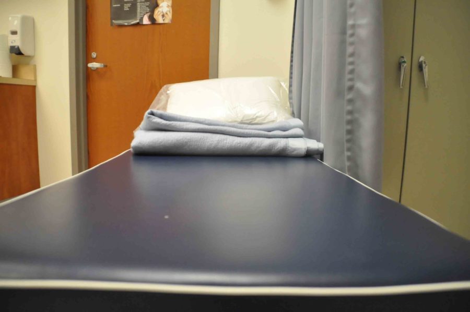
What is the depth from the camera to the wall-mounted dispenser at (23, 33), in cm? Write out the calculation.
Edge pixels: (21, 14), (21, 55)
Physical size parallel to the image plane ≈ 23.2 cm
Size in the image = 55 − 14 = 41 px
Focal length ≈ 270 px
Depth = focal length × physical size ÷ size in the image = 270 × 23.2 ÷ 41 = 152.8 cm
